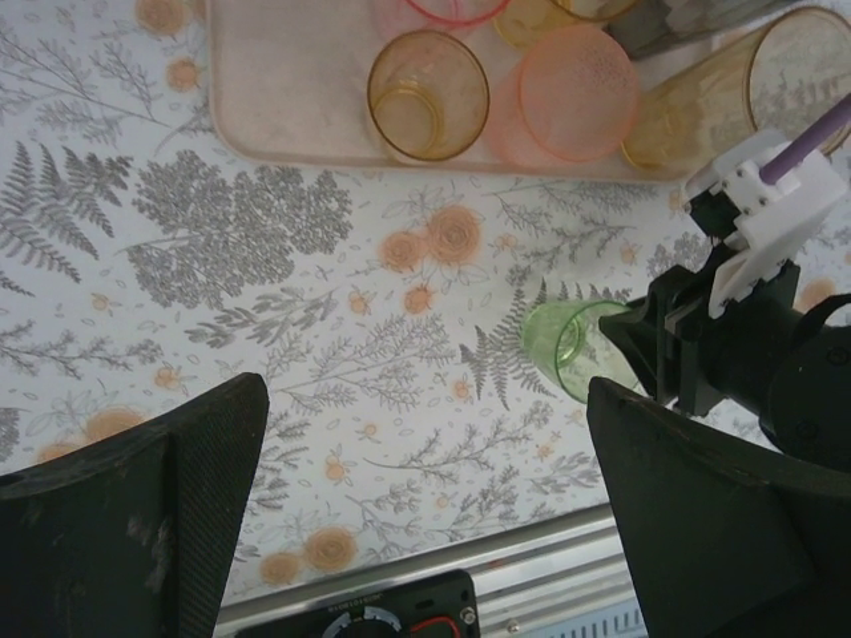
On the horizontal axis of the image, the flowery cloth at 169,266 is positioned relative to the gripper on the left.
Vertical direction in the photo, the flowery cloth at 169,266 to the tray at 290,60: up.
the way the tray at 290,60 has to move sideways to be horizontally centred in the shot: right.
